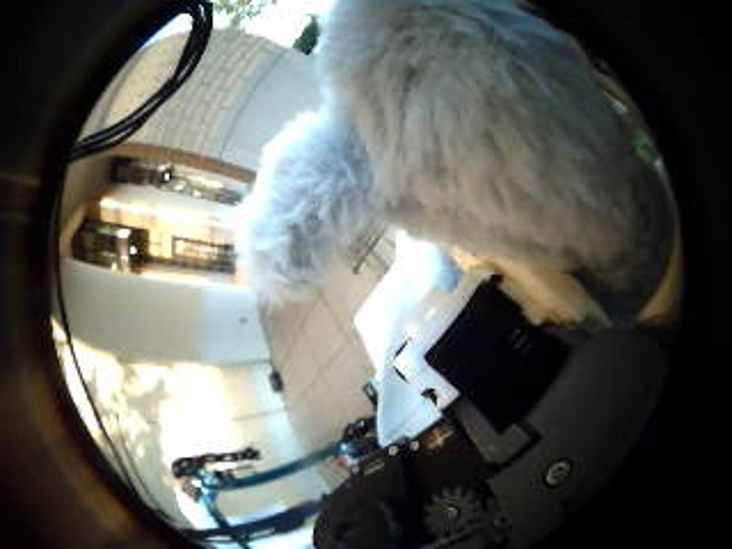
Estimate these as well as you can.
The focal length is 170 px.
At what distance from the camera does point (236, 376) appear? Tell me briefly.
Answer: Point (236, 376) sits 210.2 cm from the camera.
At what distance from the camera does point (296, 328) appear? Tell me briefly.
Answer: Point (296, 328) sits 212.5 cm from the camera.
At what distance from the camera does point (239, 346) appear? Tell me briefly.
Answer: Point (239, 346) sits 251.4 cm from the camera.
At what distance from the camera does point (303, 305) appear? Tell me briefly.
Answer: Point (303, 305) sits 205.2 cm from the camera.
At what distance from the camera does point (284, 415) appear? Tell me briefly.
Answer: Point (284, 415) sits 207.9 cm from the camera.
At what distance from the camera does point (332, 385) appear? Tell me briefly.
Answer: Point (332, 385) sits 154.4 cm from the camera.
